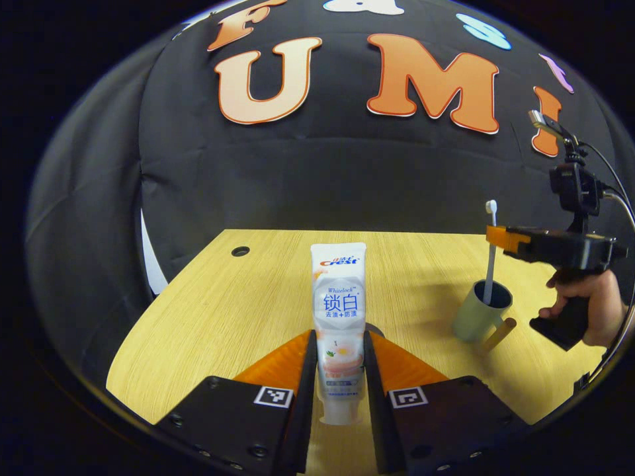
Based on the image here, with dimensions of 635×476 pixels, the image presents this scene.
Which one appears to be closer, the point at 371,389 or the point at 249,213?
the point at 371,389

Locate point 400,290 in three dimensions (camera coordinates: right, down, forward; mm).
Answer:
(174, 127, 411)

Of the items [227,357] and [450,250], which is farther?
[450,250]

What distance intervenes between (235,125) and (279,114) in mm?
135

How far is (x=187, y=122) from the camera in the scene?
472mm

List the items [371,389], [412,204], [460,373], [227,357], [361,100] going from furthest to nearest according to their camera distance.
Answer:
1. [412,204]
2. [361,100]
3. [227,357]
4. [460,373]
5. [371,389]

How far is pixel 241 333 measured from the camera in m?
0.34

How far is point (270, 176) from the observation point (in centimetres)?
57.3

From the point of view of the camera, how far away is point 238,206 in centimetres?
64.2

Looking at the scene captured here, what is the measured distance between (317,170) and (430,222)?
0.39 metres

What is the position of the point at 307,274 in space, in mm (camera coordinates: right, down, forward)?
(-23, 96, 490)

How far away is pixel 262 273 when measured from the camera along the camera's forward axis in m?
0.50

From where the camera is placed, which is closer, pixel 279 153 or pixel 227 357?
pixel 227 357

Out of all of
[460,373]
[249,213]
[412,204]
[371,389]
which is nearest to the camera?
[371,389]

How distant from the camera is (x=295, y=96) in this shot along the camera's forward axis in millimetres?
422

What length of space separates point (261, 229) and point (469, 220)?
69.8cm

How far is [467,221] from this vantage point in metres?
0.56

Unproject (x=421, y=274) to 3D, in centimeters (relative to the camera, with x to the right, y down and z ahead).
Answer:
(24.5, 9.8, 45.1)

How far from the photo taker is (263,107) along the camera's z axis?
447 mm

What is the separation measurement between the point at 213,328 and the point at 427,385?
15.71 inches

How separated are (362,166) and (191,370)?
25.39 inches

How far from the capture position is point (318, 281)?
131mm

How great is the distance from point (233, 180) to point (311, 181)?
0.24 m
